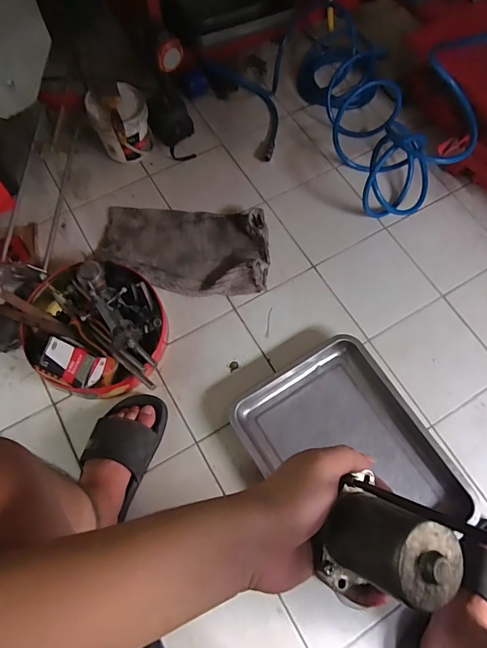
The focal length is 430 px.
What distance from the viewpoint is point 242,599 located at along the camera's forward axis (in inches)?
27.19

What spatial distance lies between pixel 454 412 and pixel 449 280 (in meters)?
0.28

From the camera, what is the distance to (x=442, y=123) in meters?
1.03

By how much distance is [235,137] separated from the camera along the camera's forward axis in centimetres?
105.5

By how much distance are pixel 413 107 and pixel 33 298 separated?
1016 mm

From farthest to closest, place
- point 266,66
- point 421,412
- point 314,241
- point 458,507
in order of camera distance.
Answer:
point 266,66 > point 314,241 > point 421,412 > point 458,507

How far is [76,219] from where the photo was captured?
3.153 feet

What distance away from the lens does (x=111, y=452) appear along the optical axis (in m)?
0.71

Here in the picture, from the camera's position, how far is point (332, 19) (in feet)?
3.66

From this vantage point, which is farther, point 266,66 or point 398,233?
point 266,66

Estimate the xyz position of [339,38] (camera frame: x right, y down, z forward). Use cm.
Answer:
(25.3, -75.1, 112.2)

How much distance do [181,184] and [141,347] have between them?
0.44m

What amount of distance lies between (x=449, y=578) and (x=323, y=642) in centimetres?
57.2

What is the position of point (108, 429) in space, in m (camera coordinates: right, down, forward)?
(-0.232, 0.182, 0.733)

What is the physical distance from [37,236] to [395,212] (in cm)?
80.2

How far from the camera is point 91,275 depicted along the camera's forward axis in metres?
0.82

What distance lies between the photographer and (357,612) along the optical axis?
69.4cm

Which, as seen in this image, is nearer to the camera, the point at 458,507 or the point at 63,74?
the point at 458,507

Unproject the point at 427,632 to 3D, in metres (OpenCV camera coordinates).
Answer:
(0.286, 0.478, 0.662)

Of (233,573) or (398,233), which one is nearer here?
(233,573)

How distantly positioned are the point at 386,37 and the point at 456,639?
1.30m

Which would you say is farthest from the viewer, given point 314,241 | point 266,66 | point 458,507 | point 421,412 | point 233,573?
point 266,66

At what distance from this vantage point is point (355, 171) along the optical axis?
104.0 cm
